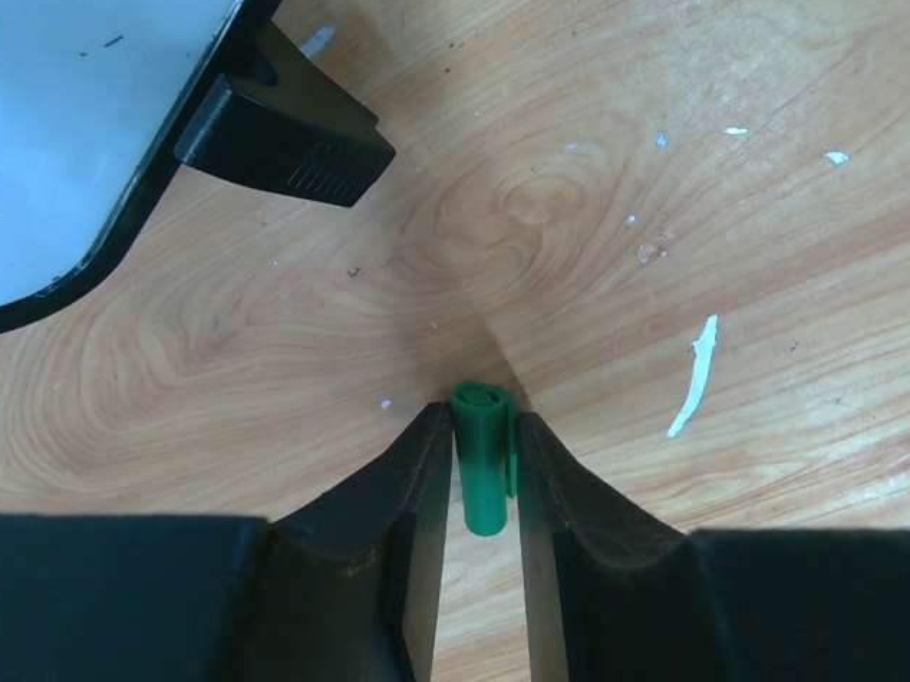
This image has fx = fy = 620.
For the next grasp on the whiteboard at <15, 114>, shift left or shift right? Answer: For the whiteboard at <15, 114>, it's left.
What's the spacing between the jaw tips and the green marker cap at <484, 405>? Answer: The fingertips are 1.1 cm from the green marker cap at <484, 405>.
